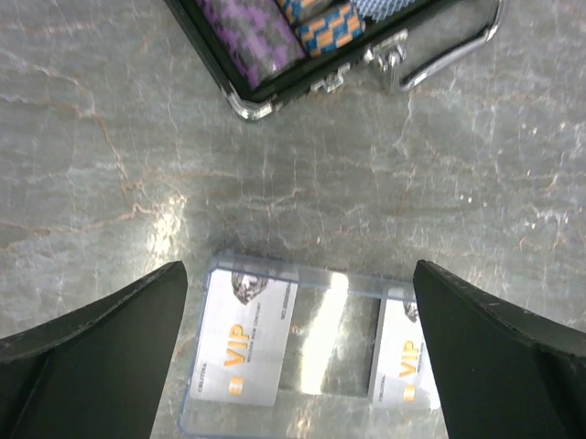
Weighing the credit cards at column 244, row 339 against the point at column 83, row 319 for camera distance, the nearer is the point at column 83, row 319.
Between the point at column 104, row 394 and the point at column 146, row 35, the one more in the foreground is the point at column 104, row 394.
The camera sees the point at column 185, row 246 at a depth of 26.8 cm.
